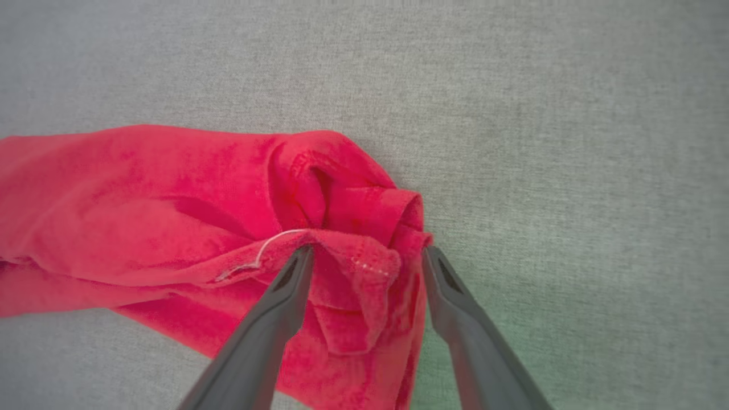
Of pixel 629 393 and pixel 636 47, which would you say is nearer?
pixel 629 393

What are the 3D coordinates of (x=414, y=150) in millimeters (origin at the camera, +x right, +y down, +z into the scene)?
(25, -27, 143)

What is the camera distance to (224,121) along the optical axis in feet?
0.55

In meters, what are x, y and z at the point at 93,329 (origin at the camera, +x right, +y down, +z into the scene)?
(-0.170, 0.078, 0.165)

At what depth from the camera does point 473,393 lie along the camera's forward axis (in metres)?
0.06

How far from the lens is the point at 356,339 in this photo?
117 millimetres

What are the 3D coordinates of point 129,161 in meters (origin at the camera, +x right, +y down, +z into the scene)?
(-0.141, -0.026, 0.162)

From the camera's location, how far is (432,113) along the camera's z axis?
0.478ft

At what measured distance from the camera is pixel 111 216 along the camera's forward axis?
5.99 inches

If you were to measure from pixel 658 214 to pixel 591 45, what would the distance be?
92 mm

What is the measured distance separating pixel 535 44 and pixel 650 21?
6.5 centimetres

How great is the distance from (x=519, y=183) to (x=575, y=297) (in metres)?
0.05

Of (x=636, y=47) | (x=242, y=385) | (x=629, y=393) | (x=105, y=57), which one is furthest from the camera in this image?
(x=105, y=57)

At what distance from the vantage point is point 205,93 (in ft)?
0.58

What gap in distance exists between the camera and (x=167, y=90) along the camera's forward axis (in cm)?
18.5

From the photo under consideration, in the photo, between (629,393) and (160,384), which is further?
(160,384)

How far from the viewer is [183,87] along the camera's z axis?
18.3 cm

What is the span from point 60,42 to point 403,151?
1.112 ft

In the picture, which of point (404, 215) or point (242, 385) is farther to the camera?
point (404, 215)

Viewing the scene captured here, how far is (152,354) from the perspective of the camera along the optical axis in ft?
0.51

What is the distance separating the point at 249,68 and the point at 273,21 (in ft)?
0.13

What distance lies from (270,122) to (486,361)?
0.15 meters

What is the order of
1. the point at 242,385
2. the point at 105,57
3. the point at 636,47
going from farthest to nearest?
the point at 105,57
the point at 636,47
the point at 242,385
